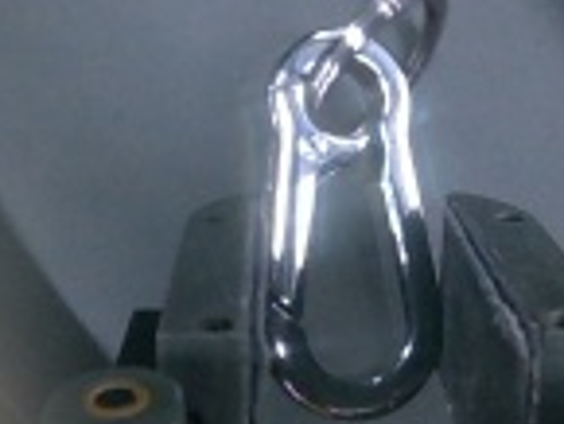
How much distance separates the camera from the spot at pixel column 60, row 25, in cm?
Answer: 13.2
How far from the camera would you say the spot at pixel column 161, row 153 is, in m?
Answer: 0.133
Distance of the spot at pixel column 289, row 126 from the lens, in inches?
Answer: 4.2
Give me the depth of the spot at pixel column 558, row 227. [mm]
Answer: 135
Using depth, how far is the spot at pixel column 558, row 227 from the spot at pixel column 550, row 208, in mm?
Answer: 3
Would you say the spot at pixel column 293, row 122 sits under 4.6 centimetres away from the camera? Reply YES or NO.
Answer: NO
